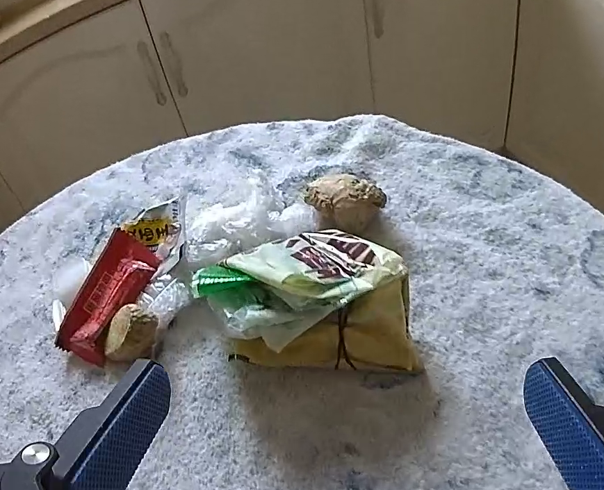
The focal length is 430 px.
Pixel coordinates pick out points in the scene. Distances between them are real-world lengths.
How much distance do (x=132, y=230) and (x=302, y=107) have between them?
724 mm

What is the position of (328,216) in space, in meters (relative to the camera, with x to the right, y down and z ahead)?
(0.014, -0.015, 0.224)

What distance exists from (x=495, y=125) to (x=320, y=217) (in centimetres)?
107.6

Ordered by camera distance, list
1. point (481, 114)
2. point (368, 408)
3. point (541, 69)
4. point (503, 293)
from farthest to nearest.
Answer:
point (481, 114) > point (541, 69) > point (503, 293) > point (368, 408)

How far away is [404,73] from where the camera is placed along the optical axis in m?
0.90

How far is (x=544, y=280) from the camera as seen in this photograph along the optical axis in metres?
0.18

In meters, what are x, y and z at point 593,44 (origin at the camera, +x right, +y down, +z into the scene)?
(0.612, -0.433, 0.687)

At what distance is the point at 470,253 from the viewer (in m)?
0.20

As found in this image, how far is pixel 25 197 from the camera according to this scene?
2.640ft

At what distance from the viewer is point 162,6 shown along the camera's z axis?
0.66 metres

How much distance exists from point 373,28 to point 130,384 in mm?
881

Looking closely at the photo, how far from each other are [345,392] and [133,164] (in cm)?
24.8

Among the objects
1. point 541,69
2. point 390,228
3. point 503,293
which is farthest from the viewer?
point 541,69

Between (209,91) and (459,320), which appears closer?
(459,320)

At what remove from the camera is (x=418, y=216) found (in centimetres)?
22.4

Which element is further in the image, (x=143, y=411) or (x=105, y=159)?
(x=105, y=159)

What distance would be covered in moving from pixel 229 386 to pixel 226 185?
13.7 cm

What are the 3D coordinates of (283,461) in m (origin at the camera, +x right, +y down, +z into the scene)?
(-0.009, 0.085, 0.154)

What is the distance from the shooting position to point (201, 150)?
31.0 cm

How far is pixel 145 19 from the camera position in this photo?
0.66 meters

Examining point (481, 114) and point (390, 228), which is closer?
point (390, 228)

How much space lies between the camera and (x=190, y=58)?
2.440ft

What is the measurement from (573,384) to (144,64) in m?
0.82
